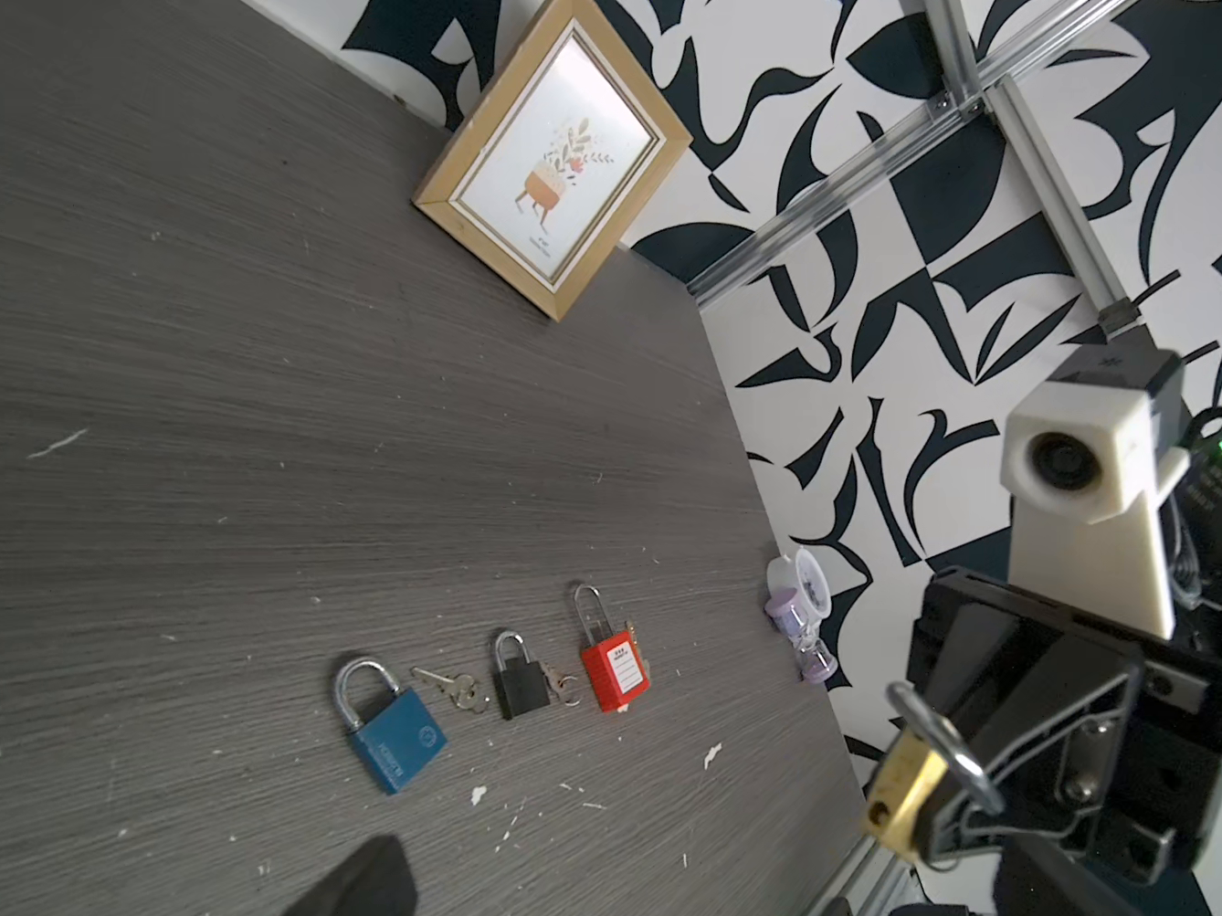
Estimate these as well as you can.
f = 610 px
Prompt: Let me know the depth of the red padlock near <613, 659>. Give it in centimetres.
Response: That's 44.5cm.

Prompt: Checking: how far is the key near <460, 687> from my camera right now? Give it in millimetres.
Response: 360mm from the camera.

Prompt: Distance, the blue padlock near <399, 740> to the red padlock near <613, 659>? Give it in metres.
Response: Around 0.164m.

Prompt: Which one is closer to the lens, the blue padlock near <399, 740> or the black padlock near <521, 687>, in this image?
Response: The blue padlock is the nearer one.

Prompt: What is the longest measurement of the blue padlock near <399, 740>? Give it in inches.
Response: 2.5in or so.

